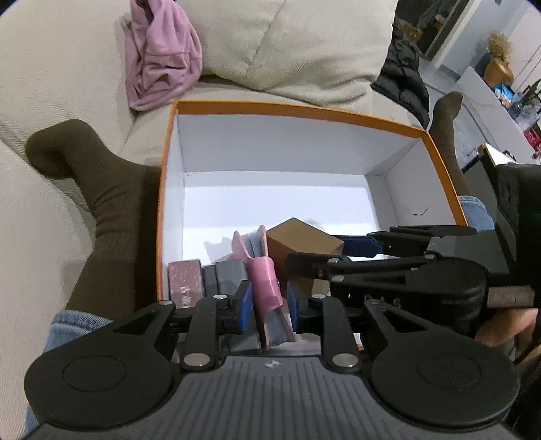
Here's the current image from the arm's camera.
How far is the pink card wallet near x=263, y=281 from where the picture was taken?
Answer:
18.7 centimetres
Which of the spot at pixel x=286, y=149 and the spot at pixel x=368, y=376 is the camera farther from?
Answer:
the spot at pixel x=286, y=149
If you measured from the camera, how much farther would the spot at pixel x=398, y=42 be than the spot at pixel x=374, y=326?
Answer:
39.0 centimetres
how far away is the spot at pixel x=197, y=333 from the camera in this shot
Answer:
7.3 centimetres
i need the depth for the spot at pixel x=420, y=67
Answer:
177.7 centimetres
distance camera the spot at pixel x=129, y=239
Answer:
22.3 centimetres
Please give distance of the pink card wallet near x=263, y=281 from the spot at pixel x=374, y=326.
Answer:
11.7 centimetres
